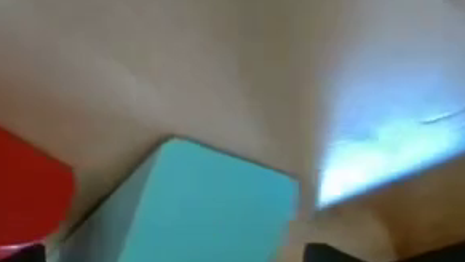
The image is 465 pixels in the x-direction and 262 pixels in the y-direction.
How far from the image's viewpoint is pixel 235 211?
0.092 metres

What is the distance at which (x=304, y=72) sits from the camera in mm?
77

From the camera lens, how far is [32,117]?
80 millimetres

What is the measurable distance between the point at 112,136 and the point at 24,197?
0.018 metres

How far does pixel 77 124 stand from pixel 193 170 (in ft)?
0.069

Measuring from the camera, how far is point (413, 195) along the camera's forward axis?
0.106 metres

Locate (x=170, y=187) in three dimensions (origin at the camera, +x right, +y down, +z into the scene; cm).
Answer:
(-1.1, 0.9, 8.6)

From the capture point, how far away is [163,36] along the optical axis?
0.068 m

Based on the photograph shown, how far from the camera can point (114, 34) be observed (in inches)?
2.69

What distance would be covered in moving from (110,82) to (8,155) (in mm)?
23

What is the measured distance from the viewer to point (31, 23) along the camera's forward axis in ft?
0.216

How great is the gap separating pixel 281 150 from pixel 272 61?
2.1 cm

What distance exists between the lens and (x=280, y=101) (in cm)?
8.1

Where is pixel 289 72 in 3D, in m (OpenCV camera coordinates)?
(0.008, -0.008, 0.077)

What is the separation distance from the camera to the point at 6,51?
69 mm

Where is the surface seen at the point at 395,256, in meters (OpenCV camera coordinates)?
(0.037, 0.029, 0.125)
